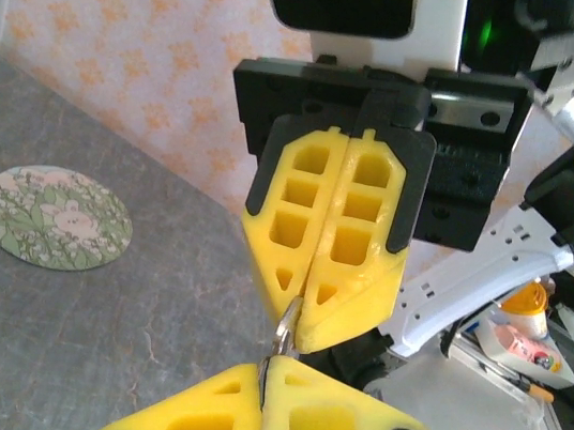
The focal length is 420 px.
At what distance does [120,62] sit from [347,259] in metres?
0.735

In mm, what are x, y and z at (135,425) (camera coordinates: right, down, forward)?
(-24, 33, 64)

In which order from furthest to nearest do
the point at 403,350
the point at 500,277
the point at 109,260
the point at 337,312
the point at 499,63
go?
the point at 109,260
the point at 403,350
the point at 500,277
the point at 499,63
the point at 337,312

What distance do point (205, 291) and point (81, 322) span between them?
172 mm

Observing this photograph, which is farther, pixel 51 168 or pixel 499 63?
pixel 51 168

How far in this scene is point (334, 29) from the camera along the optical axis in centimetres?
12.9

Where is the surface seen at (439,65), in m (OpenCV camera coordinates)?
(0.053, -0.052, 0.149)

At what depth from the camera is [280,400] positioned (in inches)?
2.80

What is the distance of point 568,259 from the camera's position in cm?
40.4

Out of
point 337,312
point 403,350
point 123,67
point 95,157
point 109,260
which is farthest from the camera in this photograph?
point 123,67

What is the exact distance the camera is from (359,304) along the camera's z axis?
0.393 feet

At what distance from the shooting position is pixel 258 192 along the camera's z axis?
0.431 feet

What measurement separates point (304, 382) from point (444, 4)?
116 mm

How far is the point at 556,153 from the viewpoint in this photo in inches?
26.56

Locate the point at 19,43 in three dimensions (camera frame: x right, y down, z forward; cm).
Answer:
(-48.8, -31.4, 74.5)

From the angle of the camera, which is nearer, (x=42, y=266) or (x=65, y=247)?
(x=42, y=266)

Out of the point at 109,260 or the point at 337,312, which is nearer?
the point at 337,312

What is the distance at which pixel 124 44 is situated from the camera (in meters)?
0.714

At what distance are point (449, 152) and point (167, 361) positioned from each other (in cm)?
40.1

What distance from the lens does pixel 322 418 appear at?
0.071 m

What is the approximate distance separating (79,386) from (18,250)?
170 millimetres

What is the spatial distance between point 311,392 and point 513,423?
34.04 inches

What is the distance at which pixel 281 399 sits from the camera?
0.235 ft
